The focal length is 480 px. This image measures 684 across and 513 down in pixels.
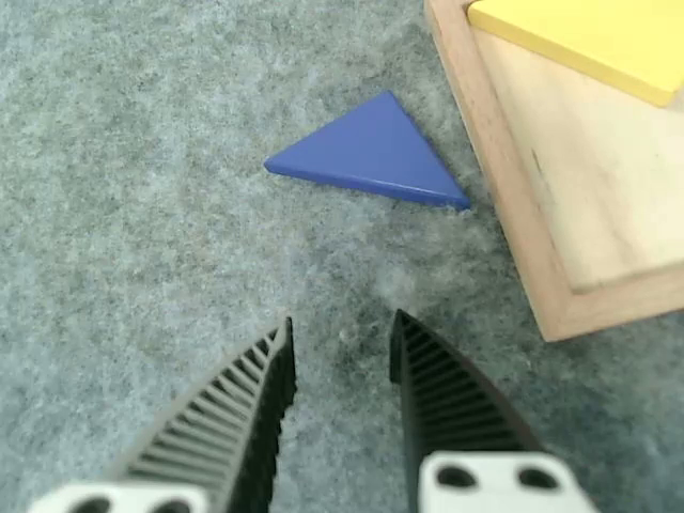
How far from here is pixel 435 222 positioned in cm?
15.8

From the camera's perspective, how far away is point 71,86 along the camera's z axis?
7.74 inches

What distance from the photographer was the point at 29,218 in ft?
0.600

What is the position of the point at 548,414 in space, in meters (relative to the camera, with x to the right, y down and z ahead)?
(0.062, 0.046, 0.138)

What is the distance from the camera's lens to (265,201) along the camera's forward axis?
0.558 feet

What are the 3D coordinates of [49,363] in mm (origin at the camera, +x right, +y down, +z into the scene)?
(-97, 39, 167)

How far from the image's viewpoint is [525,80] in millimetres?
161

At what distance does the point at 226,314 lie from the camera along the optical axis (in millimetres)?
162

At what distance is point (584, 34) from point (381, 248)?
0.093 m

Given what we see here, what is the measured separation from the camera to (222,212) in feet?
0.563

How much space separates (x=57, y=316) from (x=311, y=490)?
105mm

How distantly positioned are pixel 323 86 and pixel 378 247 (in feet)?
0.215

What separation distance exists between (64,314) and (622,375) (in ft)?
0.587

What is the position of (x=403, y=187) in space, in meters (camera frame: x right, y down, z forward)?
(0.023, -0.021, 0.156)

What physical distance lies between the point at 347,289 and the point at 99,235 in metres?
0.093

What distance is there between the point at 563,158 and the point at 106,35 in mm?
182

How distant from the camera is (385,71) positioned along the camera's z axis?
6.96 inches

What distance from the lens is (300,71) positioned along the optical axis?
0.182 meters
